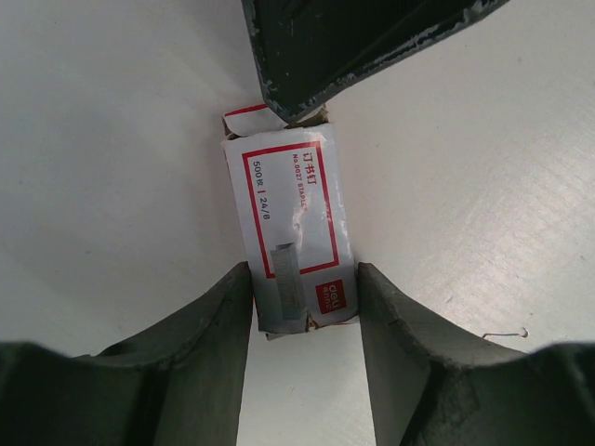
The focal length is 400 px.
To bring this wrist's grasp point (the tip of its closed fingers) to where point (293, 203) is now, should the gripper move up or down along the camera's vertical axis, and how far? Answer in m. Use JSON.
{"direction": "up", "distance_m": 0.025}

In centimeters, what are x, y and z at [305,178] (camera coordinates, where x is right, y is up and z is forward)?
(0.3, 1.4, 13.2)

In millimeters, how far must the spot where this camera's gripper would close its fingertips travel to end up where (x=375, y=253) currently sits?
27

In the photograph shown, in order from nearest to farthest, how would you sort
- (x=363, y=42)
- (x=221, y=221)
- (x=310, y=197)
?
(x=363, y=42), (x=310, y=197), (x=221, y=221)

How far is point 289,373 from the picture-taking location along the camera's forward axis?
0.524 ft

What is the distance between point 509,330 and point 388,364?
0.279 feet

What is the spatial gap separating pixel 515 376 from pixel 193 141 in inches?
5.27

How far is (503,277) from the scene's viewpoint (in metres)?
0.15

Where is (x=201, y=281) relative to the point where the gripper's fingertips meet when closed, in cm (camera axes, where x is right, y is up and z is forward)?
(-4.0, -0.4, 0.8)

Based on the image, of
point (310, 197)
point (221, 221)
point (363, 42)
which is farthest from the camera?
point (221, 221)

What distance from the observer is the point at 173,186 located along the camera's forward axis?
153mm

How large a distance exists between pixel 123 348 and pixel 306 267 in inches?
2.70

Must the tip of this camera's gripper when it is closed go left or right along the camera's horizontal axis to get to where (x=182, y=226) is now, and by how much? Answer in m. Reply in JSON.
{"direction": "left", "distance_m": 0.047}

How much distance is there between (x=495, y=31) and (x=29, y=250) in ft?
0.64

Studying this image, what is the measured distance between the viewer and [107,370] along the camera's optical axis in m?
0.04

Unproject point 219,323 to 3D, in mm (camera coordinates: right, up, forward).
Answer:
(-18, -23, 93)

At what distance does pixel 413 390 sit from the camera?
6.8 cm

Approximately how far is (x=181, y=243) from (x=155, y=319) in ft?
0.11

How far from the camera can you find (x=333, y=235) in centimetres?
13.4

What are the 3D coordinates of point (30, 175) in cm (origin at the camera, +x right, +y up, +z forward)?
(-10.4, 1.9, 15.8)

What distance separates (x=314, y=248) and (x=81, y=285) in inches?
3.86

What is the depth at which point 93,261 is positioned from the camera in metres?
0.16

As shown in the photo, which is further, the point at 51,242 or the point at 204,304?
the point at 51,242

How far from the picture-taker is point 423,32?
0.268 ft

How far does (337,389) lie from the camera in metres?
0.16

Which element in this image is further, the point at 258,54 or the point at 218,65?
the point at 218,65

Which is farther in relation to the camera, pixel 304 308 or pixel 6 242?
pixel 6 242
